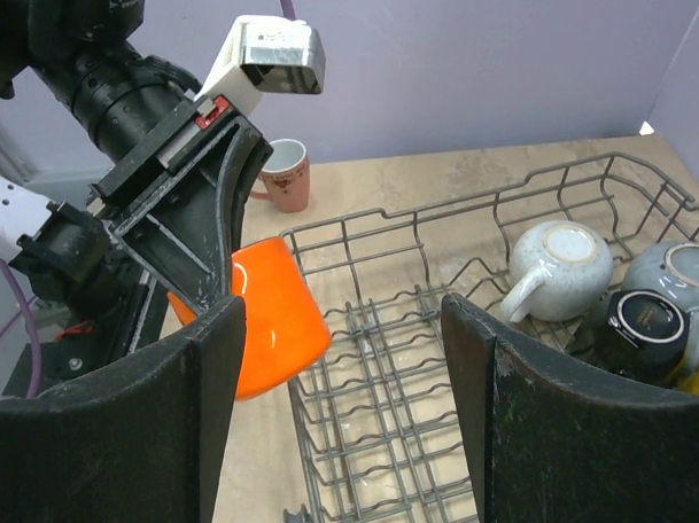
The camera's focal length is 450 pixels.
Question: Robot hand: nearer to the rack near x=378, y=434 or to the orange mug near x=288, y=336? Reply in plain English.
Answer: Closer one's the orange mug.

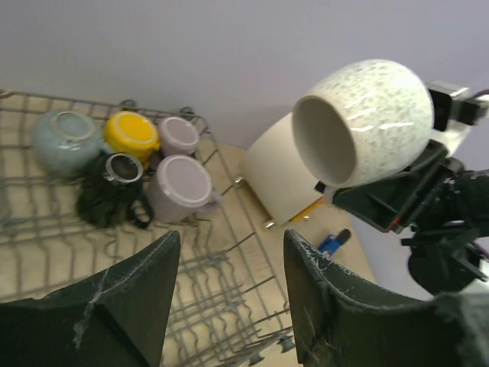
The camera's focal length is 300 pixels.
Question: Robot hand: nearer to the black cup near x=111, y=189 or to the dish rack near x=223, y=321? Reply in plain English.
Answer: Closer one's the black cup.

